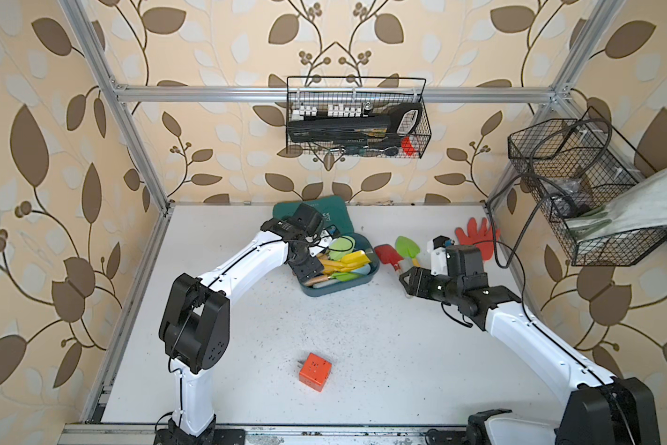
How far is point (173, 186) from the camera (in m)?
1.22
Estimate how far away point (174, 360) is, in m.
0.55
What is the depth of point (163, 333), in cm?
53.1
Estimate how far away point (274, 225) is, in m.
0.67
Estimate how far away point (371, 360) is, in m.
0.88
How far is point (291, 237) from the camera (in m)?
0.65
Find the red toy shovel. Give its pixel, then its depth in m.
(386, 253), 1.088 m
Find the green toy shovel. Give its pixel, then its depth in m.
(408, 248), 1.080 m
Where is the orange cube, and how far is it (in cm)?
(315, 371), 80.8 cm
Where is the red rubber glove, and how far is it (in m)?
(474, 236), 1.141 m
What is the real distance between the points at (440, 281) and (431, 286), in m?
0.03
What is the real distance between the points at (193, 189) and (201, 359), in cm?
82.6
